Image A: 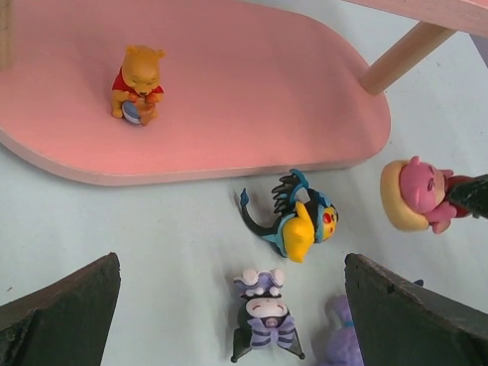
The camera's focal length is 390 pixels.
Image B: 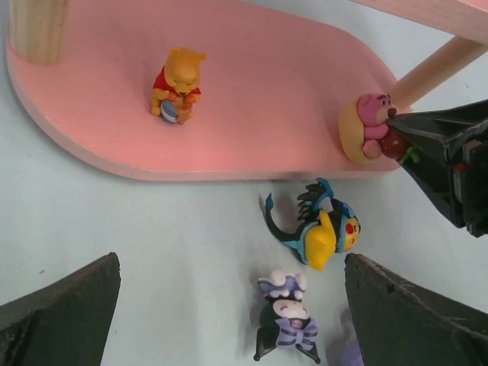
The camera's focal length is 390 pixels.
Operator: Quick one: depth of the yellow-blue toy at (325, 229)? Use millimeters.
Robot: Approximately 300 mm.
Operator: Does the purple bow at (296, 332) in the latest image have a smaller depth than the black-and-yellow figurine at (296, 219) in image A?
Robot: Yes.
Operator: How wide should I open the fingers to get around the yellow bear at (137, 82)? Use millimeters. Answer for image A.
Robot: Approximately 30 mm.
